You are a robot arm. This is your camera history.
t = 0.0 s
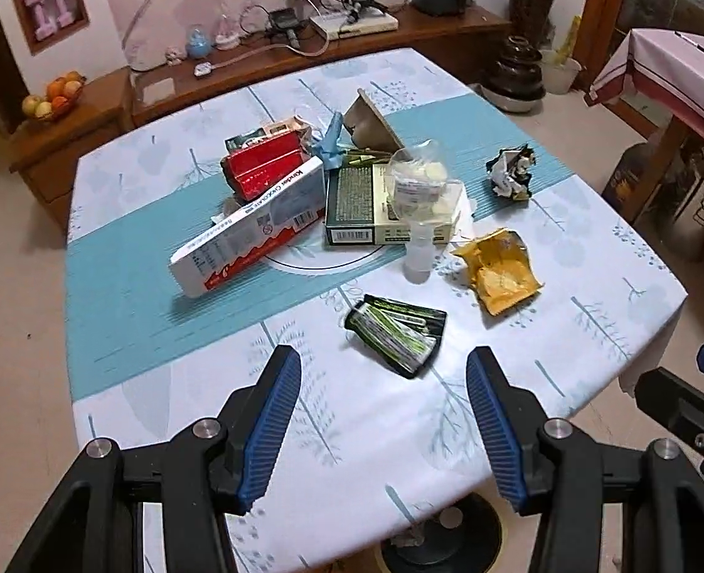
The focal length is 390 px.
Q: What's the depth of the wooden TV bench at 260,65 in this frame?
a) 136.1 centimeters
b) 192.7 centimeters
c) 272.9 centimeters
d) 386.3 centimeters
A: a
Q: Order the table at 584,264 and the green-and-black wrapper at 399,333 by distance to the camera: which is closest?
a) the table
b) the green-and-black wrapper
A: b
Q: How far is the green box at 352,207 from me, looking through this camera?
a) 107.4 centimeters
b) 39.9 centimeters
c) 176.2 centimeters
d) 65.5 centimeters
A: b
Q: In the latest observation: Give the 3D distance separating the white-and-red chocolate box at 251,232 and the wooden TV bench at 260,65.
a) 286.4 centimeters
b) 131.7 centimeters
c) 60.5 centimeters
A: b
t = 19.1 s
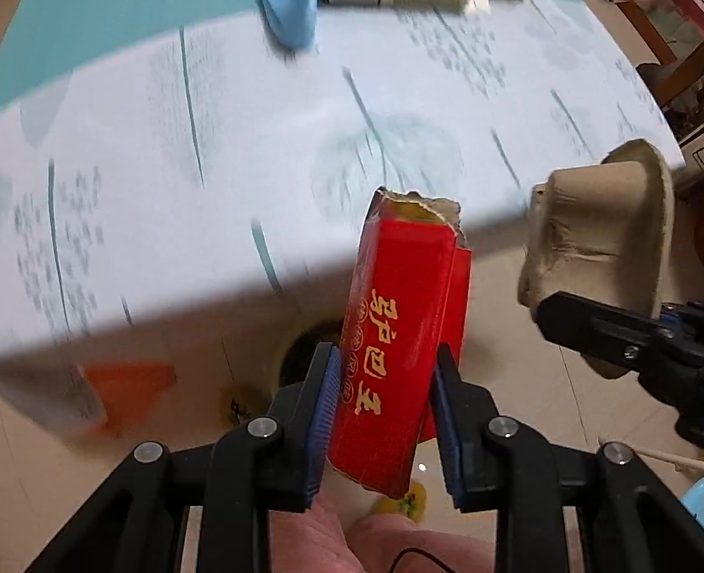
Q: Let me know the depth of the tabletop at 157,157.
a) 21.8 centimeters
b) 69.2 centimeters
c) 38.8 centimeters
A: a
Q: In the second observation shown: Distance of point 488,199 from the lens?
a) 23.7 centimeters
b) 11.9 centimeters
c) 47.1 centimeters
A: a
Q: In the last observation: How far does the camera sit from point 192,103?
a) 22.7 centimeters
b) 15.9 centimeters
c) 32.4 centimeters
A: a
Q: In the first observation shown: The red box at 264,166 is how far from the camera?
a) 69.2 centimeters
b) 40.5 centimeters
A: b
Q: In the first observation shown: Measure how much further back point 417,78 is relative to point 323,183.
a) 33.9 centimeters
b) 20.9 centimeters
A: b
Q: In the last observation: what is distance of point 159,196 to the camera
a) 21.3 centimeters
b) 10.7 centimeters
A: a
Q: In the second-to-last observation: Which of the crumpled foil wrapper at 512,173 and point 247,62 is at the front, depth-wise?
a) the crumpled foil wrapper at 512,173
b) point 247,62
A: a
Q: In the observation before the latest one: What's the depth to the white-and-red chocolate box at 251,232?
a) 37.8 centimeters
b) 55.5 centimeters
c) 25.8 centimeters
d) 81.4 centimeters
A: a
